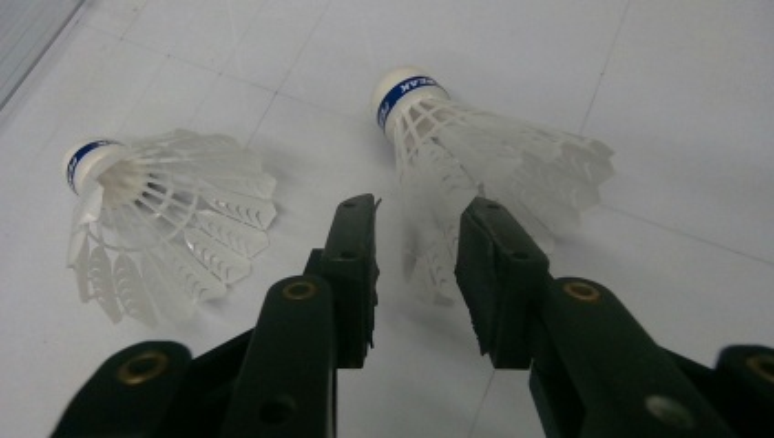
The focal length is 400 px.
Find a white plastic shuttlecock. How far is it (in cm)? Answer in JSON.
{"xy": [172, 214], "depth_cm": 15.7}
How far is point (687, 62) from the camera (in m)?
0.149
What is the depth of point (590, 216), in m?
0.135
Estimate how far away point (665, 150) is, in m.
0.141
